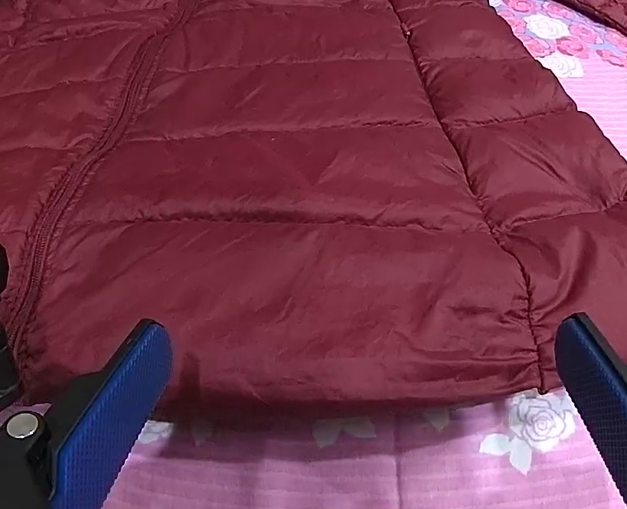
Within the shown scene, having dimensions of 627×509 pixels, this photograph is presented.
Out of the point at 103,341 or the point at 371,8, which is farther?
the point at 371,8

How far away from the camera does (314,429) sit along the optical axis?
0.699 feet

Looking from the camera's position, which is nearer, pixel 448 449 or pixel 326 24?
pixel 448 449

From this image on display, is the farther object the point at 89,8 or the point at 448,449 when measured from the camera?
the point at 89,8

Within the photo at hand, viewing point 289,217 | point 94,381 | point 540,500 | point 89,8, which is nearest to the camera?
point 94,381

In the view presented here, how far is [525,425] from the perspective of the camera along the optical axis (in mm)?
201

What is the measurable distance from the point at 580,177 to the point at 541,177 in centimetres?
2.8

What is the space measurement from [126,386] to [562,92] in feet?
1.123

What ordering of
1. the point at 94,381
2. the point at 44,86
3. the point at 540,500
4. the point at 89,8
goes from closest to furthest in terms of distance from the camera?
the point at 94,381
the point at 540,500
the point at 44,86
the point at 89,8

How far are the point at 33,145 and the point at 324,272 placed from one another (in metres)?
0.289

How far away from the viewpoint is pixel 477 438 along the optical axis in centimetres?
20.1

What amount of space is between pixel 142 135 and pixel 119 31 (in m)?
0.208

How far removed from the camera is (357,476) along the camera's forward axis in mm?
198

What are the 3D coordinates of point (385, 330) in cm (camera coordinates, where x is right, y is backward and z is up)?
(3.1, -20.4, -3.3)

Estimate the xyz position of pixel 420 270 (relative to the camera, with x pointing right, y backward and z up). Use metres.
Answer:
(0.051, -0.222, -0.008)

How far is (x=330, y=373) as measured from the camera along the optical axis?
7.73 inches

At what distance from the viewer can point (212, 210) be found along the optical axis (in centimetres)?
26.4

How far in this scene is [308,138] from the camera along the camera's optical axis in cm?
30.5

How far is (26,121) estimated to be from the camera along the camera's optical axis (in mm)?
369

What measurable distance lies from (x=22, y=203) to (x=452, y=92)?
0.332 meters

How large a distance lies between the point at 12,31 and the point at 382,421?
64.1 cm

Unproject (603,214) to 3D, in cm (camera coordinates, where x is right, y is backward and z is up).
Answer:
(16.7, -23.7, 1.9)

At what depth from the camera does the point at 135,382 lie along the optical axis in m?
0.099
